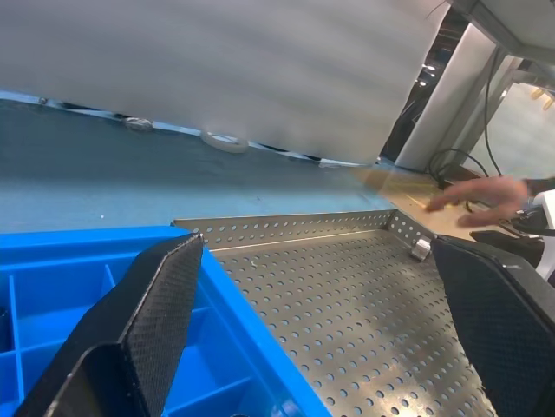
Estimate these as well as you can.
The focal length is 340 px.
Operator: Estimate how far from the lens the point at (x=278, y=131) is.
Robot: approx. 71.4cm
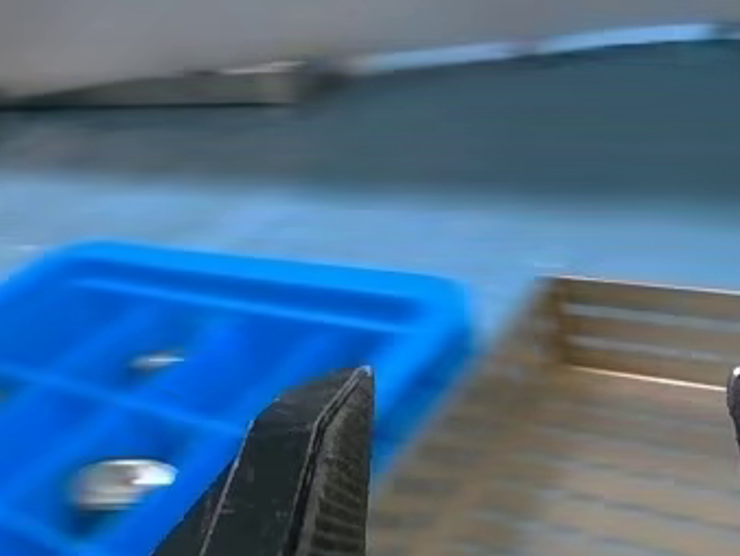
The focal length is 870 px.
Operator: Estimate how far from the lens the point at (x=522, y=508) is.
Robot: approx. 25.1cm
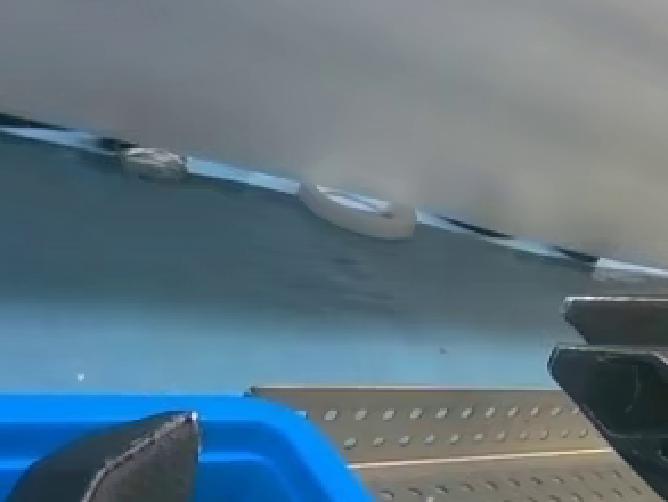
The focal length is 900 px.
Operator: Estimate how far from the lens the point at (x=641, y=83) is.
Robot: approx. 75.3cm
